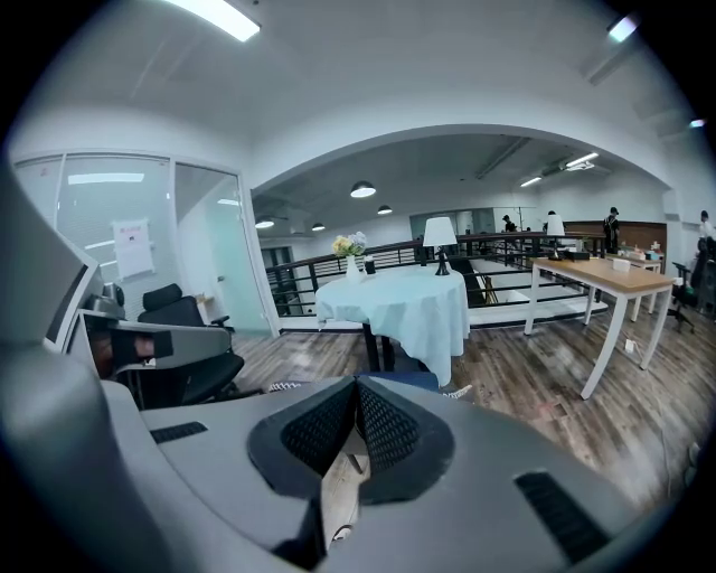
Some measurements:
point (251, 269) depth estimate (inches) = 79.7
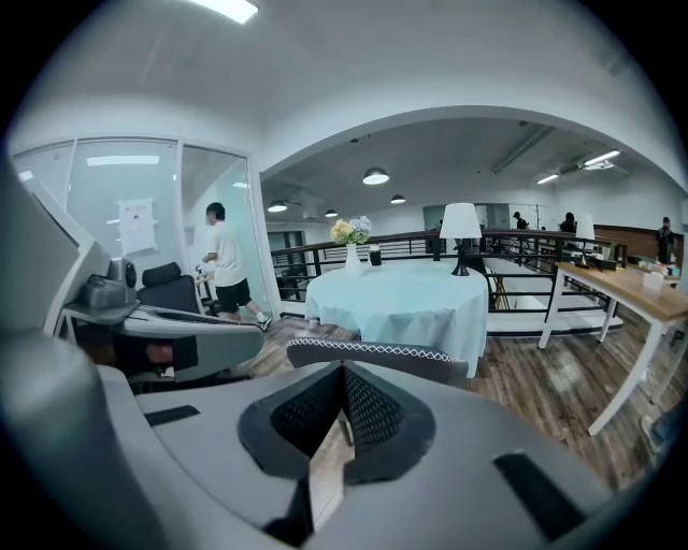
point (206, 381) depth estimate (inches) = 34.4
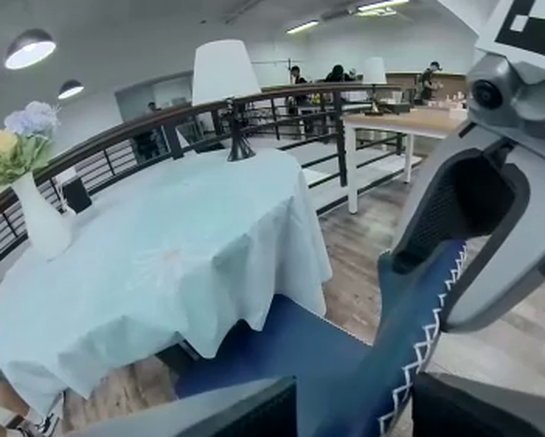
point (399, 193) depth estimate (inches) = 80.0
